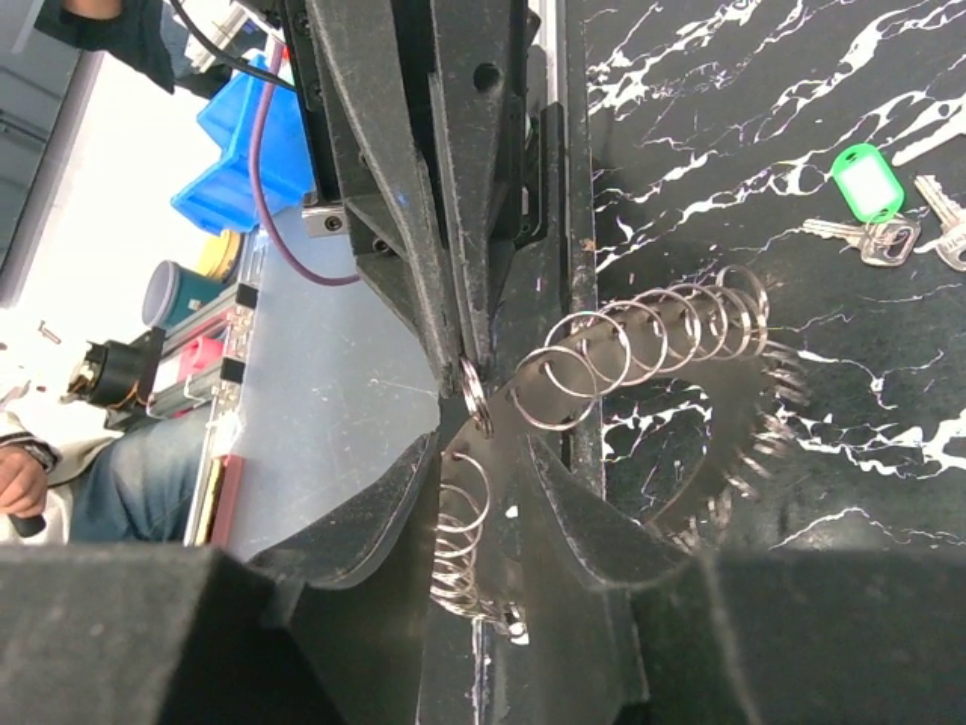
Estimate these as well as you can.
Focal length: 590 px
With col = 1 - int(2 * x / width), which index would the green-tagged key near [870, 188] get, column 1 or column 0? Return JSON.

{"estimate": "column 0"}

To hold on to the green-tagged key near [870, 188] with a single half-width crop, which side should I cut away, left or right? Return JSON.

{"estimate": "left"}

